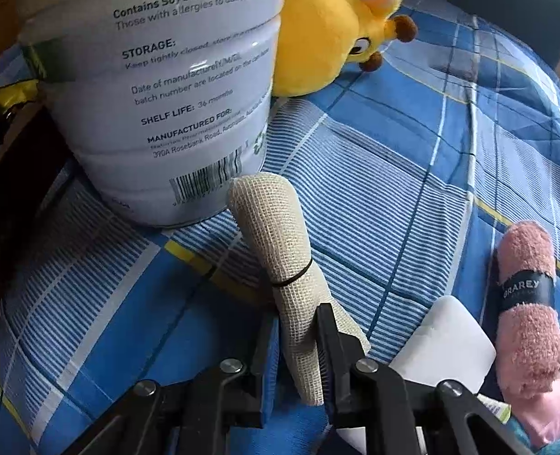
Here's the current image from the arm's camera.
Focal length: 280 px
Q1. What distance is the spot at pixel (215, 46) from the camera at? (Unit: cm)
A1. 7.7cm

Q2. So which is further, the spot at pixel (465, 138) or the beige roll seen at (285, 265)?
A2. the spot at pixel (465, 138)

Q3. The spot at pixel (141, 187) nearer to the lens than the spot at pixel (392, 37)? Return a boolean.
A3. true

